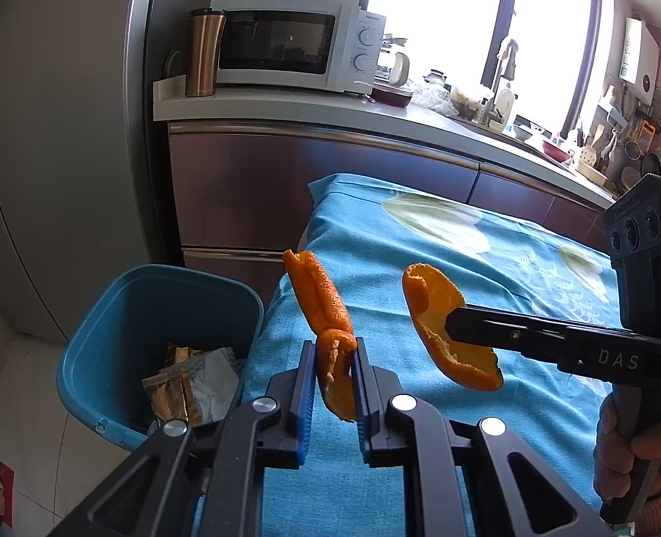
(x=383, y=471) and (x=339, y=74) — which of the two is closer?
(x=383, y=471)

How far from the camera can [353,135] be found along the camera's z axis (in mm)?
555

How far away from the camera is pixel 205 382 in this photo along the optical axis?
0.945 ft

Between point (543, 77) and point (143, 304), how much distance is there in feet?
6.259

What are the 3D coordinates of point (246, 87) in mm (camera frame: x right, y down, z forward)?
(-212, -460, 619)

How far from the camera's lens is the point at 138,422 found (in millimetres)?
287

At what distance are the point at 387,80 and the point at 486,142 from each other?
46.3cm

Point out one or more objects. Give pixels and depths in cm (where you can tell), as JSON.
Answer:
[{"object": "copper tumbler", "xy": [204, 51], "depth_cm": 42.9}, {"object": "blue trash bin", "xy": [105, 346], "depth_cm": 24.3}, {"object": "microwave", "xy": [290, 44], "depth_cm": 55.5}, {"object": "tall grey fridge", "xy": [57, 132]}, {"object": "kitchen counter", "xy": [328, 113], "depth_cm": 51.9}, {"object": "blue flowered cloth", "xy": [494, 260], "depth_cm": 33.1}]

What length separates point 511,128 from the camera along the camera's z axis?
1066 mm

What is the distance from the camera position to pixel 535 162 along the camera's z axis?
0.623 meters

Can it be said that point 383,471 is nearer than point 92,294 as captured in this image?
Yes

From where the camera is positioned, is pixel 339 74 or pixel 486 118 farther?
pixel 486 118

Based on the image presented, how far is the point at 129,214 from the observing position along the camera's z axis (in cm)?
49.7

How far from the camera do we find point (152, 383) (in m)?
0.288

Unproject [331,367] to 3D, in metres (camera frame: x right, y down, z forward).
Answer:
(0.001, 0.039, 0.110)

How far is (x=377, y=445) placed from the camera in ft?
0.216

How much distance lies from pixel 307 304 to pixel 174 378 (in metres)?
0.264

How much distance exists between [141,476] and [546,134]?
75.94 inches
